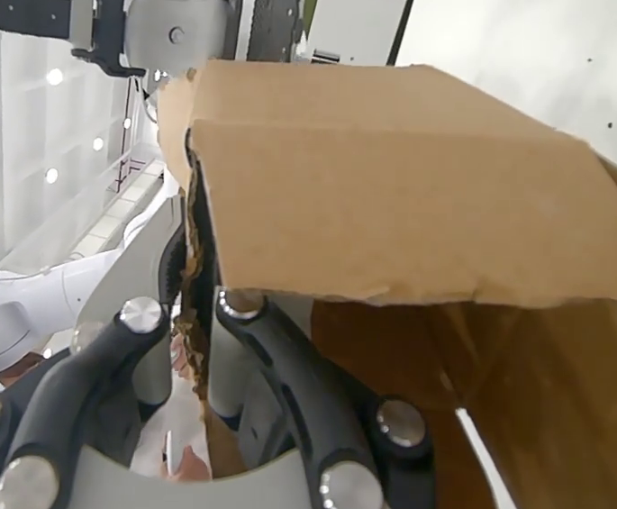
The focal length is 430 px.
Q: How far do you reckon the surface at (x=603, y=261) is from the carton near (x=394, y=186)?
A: 3.2 cm
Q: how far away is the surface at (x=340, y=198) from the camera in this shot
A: 7.4 cm
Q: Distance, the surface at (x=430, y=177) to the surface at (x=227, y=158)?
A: 3.5 cm
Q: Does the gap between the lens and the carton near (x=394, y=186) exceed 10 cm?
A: No
